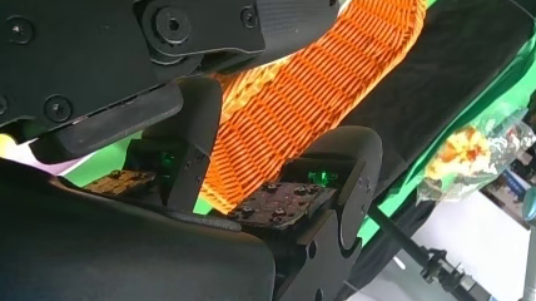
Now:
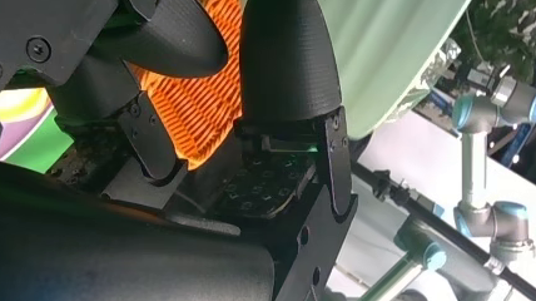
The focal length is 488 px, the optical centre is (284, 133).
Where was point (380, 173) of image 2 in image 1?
[434, 253]
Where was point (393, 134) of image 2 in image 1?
[457, 215]
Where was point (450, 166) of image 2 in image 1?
[515, 258]
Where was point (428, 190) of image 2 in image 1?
[485, 280]
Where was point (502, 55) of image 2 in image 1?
out of view
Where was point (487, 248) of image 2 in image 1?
out of view
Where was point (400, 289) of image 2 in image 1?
out of view
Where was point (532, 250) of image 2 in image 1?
out of view
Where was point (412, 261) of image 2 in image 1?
out of view
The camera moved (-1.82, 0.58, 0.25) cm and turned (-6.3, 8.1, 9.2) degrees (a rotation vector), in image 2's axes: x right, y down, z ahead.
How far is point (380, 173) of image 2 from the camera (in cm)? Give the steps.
In image 1: (434, 253)
Lens distortion: small
With the camera's turn undone = (434, 253) rotated by (6.3, -8.1, -9.2) degrees = (371, 176)
Disparity in x = 371 - 380 = -9 px, too small to triangulate
Depth ~ 90.1 cm
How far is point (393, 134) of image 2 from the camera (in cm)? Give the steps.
In image 1: (457, 215)
Lens distortion: small
With the camera's turn undone = (457, 215) rotated by (6.3, -8.1, -9.2) degrees = (388, 137)
Disparity in x = 388 - 393 = -5 px, too small to triangulate
Depth ~ 205.7 cm
